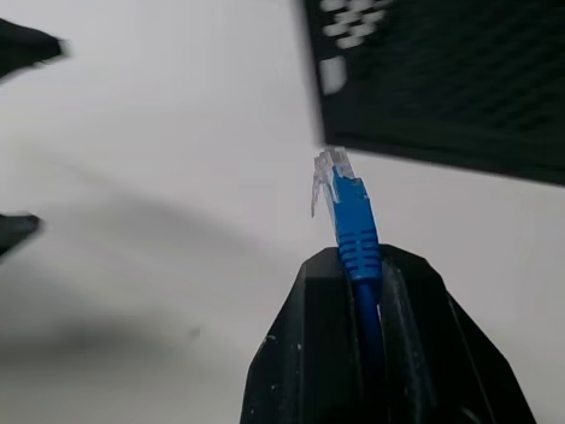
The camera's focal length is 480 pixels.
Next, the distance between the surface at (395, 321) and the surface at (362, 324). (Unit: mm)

7 millimeters.

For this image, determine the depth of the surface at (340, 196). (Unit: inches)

3.8 inches.

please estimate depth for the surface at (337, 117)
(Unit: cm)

23.3 centimeters.

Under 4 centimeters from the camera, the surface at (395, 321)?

Nope.

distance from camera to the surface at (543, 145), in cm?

19.9 centimeters.

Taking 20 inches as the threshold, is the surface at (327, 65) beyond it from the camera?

Nope.

